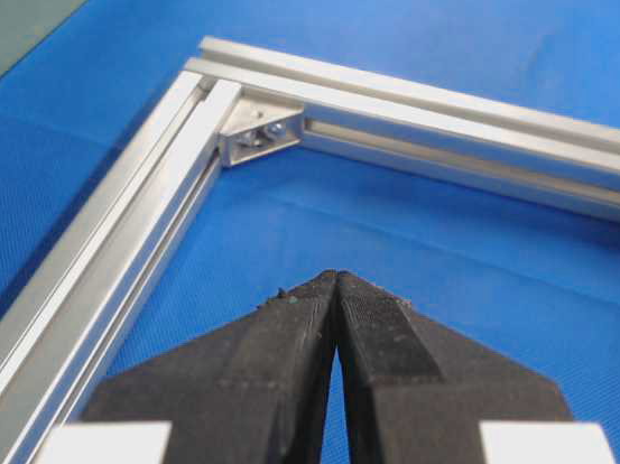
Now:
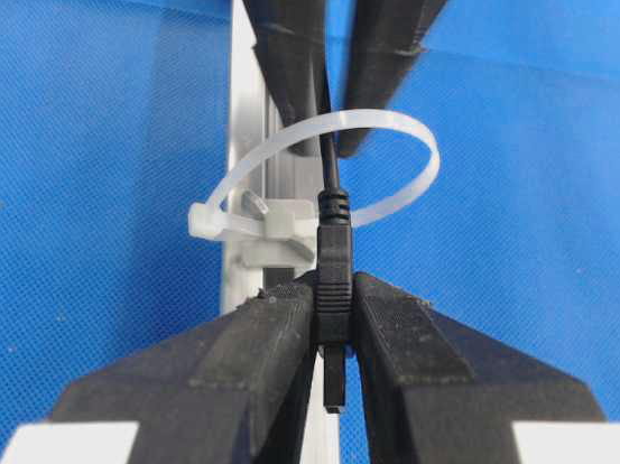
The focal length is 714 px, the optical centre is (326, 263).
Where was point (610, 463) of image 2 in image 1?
on the gripper
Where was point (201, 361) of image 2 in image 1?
on the gripper
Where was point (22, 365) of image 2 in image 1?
out of view
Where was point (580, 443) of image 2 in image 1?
on the gripper
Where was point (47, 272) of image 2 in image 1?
out of view
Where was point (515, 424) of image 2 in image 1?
on the gripper
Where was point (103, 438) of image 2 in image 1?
on the gripper
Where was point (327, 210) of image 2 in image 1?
out of view
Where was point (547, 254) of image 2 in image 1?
out of view
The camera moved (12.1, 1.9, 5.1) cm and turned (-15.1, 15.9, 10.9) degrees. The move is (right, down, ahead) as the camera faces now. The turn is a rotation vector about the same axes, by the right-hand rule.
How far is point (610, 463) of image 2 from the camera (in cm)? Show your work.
Match in image 1: it moves with the camera, so can't triangulate
Estimated depth ≈ 6.3 cm
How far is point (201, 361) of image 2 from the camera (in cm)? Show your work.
Match in image 1: it moves with the camera, so can't triangulate
Estimated depth ≈ 8.4 cm
